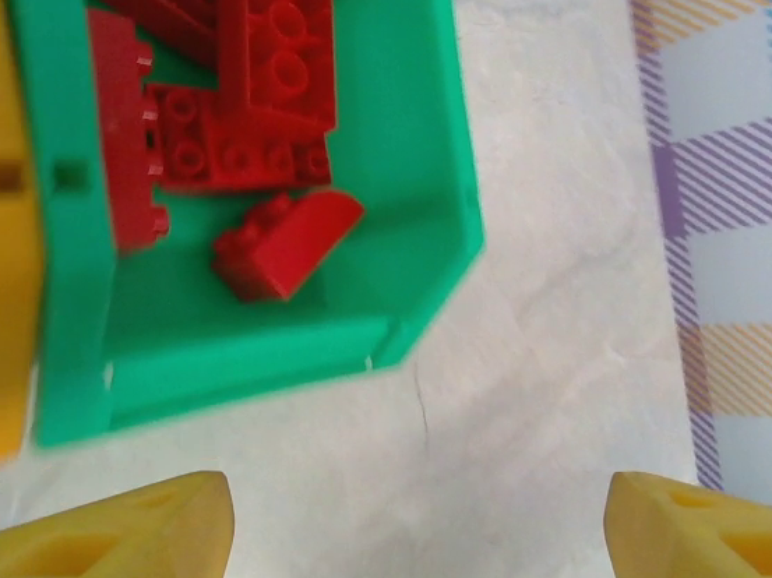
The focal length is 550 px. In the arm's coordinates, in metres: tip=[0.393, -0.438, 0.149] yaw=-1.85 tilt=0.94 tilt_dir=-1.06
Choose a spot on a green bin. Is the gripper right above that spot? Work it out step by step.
Green bin: at (256, 335)
Going straight down, the gripper lands at: (159, 444)
Gap right in the picture ~ 0.009 m
Gap up in the picture ~ 0.034 m
Picture right, in the arm's axes = (cos(yaw), sin(yaw)) = (cos(-1.85), sin(-1.85)) = (-0.276, -0.961)
Picture up, in the arm's axes = (-sin(yaw), cos(yaw)) = (0.961, -0.276)
Move = gap right * picture right + gap up * picture up = 0.009 * (-0.276, -0.961) + 0.034 * (0.961, -0.276) = (0.030, -0.018) m
Goal = tip + move = (0.393, -0.438) + (0.030, -0.018) = (0.423, -0.456) m
Distance to move = sqrt(0.030**2 + (-0.018)**2) = 0.035 m
Lined up (within 0.02 m)? 0.035 >= 0.02, so no
